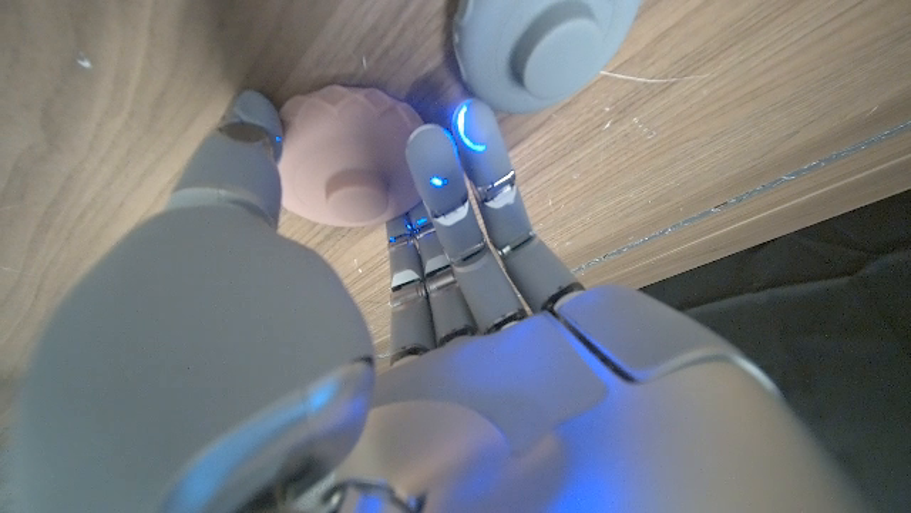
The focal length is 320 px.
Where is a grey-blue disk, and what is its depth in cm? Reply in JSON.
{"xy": [548, 52], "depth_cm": 9.6}
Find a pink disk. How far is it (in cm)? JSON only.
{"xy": [342, 170], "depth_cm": 12.3}
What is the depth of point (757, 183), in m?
0.281
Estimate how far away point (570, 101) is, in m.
0.150
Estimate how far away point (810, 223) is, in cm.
43.4
